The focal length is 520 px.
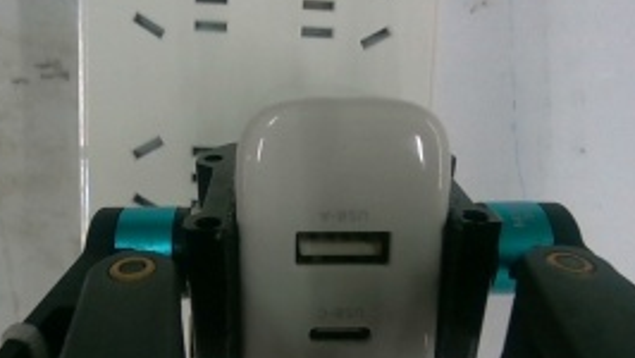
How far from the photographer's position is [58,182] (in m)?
0.145

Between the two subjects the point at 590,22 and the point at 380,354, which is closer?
the point at 380,354

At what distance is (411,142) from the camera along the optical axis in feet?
0.289

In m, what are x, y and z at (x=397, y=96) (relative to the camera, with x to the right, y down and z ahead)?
(0.019, -0.020, 0.129)

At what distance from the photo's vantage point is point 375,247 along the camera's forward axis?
0.090 meters

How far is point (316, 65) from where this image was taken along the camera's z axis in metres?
0.126

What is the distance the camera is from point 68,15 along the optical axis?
0.143 meters

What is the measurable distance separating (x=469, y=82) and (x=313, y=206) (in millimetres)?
94

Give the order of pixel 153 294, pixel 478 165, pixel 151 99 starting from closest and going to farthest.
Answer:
pixel 153 294
pixel 151 99
pixel 478 165

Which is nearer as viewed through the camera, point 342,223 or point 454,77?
point 342,223

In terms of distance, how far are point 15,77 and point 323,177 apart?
106 millimetres

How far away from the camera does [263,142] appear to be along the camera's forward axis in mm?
87

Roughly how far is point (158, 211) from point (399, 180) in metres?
0.043

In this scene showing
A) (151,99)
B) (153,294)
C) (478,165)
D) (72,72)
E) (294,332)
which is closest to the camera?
(153,294)

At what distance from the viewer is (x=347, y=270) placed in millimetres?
90

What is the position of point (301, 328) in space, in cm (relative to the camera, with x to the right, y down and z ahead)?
(-0.3, 2.7, 9.1)

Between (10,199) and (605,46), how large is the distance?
0.606ft

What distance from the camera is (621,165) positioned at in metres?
0.172

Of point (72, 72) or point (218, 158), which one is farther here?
point (72, 72)

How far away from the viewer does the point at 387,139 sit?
8.8 centimetres

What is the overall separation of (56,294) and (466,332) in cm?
7.0

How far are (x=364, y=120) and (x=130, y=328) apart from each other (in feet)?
0.160

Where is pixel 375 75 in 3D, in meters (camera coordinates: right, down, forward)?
(0.014, -0.025, 0.128)
